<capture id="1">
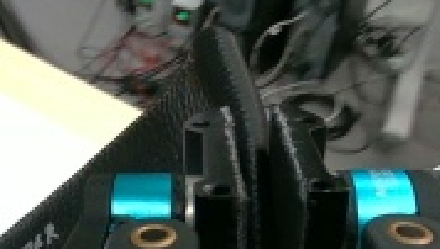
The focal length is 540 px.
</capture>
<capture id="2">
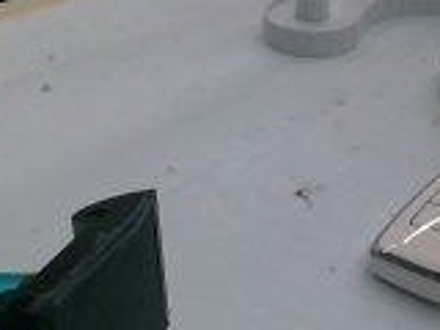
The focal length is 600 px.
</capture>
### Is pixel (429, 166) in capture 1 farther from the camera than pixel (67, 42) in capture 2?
yes

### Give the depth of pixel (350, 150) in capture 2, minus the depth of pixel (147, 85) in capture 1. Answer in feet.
-4.4

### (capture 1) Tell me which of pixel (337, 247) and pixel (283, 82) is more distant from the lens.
pixel (283, 82)

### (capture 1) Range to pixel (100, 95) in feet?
1.5

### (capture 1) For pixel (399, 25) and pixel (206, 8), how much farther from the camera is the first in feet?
1.7

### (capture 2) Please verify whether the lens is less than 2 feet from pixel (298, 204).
yes

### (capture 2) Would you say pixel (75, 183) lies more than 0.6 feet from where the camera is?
yes

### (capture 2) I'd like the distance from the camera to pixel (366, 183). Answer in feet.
0.8

